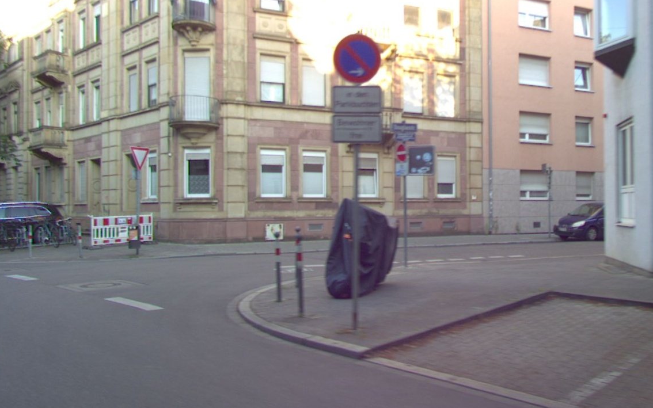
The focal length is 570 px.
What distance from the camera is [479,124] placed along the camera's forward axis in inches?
1005

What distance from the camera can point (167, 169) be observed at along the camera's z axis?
72.9ft

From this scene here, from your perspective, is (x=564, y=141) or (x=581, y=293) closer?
(x=581, y=293)

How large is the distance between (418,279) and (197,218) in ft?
40.8

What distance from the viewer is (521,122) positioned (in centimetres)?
2669

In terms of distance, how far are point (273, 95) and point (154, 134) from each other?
4.93m

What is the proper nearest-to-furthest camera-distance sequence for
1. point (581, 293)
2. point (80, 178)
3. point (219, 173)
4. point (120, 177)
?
1. point (581, 293)
2. point (219, 173)
3. point (120, 177)
4. point (80, 178)

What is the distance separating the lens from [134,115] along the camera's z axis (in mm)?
24384

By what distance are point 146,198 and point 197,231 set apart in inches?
147

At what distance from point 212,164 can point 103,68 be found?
8.61 m

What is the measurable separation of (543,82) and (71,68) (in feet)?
76.1

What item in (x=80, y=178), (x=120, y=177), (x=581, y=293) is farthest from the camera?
(x=80, y=178)

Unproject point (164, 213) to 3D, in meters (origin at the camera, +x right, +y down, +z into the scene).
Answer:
(-5.97, 0.34, 22.31)

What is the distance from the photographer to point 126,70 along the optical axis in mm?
25192

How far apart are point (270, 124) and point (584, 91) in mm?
16455

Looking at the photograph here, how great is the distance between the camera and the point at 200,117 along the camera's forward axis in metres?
21.9

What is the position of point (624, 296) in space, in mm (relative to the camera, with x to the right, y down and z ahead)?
(4278, 1296, 7856)

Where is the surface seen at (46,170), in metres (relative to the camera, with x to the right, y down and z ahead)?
(-14.78, -1.75, 32.60)

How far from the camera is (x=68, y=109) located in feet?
97.2

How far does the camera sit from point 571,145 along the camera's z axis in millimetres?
27408

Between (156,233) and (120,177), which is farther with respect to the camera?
(120,177)

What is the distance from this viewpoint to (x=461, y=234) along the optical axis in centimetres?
2510
